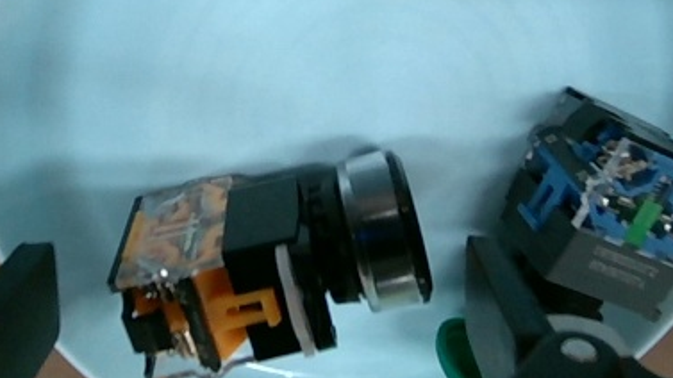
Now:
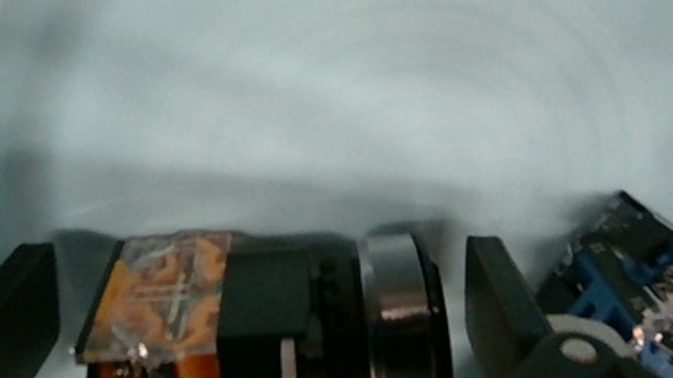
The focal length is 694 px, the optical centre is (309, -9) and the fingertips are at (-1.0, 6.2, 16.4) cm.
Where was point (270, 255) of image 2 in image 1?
[264, 185]
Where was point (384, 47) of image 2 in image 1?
out of view
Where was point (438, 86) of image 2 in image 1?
[387, 21]
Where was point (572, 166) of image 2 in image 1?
[519, 72]
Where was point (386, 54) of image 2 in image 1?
[336, 0]
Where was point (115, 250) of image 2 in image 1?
[134, 204]
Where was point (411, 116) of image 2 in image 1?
[369, 52]
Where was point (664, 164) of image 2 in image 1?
[601, 57]
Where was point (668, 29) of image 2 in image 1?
out of view
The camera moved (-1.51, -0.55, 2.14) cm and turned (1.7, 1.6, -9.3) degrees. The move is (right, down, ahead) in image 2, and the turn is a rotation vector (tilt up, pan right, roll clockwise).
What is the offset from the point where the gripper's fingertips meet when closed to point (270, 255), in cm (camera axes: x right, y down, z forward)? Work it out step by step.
Match in image 1: (264, 185)
Lens distortion: small
Corrected for the turn = (264, 185) rotated by (-1.7, -1.6, 9.3) degrees = (211, 196)
Shift in x = 211 − 270 = -59 px
Pixels from centre = 211 − 309 = -98 px
Depth = (focal length × move right − pixels from centre × move ahead) ÷ shift = (694 × (-1.51) − (-98) × 2.14) ÷ (-59) = (-1047.94 − (-209.72)) ÷ (-59) = -838.22 ÷ (-59) = 14.2 cm
Right of the camera = (x − centre x) × depth ÷ focal length = (270 − 309) × 14.2 ÷ 694 = -0.8 cm
Down from the camera = (y − centre y) × depth ÷ focal length = (255 − (-9)) × 14.2 ÷ 694 = 5.4 cm
From the fingertips = (right, down, depth) − fingertips = (-0.8, 5.4, 14.2) − (-1.0, 6.2, 16.4) = (0.2, -0.8, -2.2) cm
If I closed now, would that point be between the fingertips? yes
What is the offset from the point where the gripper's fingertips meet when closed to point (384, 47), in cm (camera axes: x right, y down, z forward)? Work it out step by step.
Match in image 1: out of view, so can't triangulate
Depth by eye ≈ 14.5 cm
Right of the camera = (x − centre x) × depth ÷ focal length = (384 − 309) × 14.5 ÷ 694 = 1.6 cm
Down from the camera = (y − centre y) × depth ÷ focal length = (47 − (-9)) × 14.5 ÷ 694 = 1.2 cm
From the fingertips = (right, down, depth) − fingertips = (1.6, 1.2, 14.5) − (-1.0, 6.2, 16.4) = (2.6, -5.0, -1.9) cm
If I closed now, would that point be between the fingertips? no
